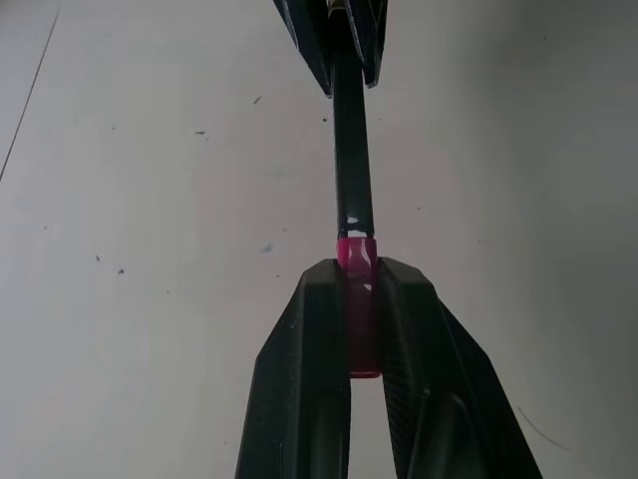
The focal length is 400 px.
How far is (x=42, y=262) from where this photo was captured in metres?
0.201

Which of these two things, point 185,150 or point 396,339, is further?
point 185,150

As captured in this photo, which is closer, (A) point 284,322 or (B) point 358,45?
(A) point 284,322

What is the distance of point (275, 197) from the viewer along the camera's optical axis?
170 millimetres

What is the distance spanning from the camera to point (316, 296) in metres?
0.074

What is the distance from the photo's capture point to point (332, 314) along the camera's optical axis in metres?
0.071

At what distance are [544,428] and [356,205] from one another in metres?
0.082

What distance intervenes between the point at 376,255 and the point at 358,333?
0.019 m

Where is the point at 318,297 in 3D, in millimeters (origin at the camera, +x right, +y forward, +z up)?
(0, 74, -11)

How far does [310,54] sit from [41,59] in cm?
30.9

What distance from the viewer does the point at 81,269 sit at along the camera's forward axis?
0.189 meters

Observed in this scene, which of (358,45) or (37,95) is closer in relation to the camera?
(358,45)

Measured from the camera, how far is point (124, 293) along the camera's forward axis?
0.572ft

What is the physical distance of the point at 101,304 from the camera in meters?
0.176

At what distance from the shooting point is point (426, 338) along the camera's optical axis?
0.219 feet

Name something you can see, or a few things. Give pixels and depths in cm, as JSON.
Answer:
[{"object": "cap", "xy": [357, 299], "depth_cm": 9.1}]

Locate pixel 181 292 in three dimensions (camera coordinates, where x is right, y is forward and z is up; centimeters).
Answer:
(-5.7, 16.5, -2.2)
